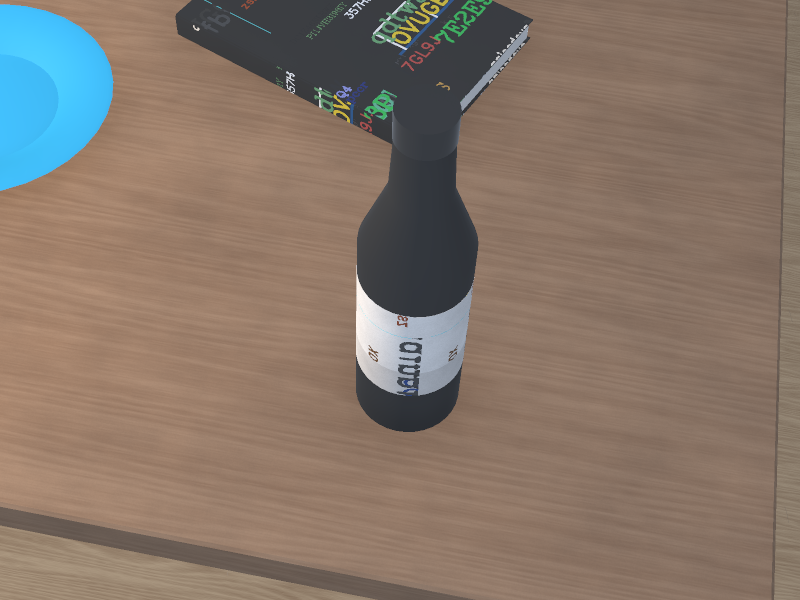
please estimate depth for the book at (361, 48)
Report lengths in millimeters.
878
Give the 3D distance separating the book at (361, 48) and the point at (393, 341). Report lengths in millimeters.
298
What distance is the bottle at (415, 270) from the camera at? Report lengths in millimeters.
606
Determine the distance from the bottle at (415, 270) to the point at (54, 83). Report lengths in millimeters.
381
